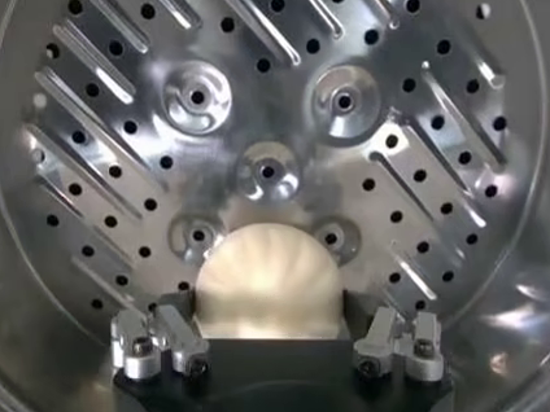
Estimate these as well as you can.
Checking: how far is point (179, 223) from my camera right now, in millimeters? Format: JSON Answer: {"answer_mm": 229}
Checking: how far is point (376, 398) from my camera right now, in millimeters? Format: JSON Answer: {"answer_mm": 138}
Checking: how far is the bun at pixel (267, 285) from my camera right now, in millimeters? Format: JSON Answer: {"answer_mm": 228}
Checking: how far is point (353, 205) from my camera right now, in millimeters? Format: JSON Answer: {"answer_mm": 230}
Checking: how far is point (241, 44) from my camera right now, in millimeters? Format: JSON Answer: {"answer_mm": 202}
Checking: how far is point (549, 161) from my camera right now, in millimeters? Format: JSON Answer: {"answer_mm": 220}
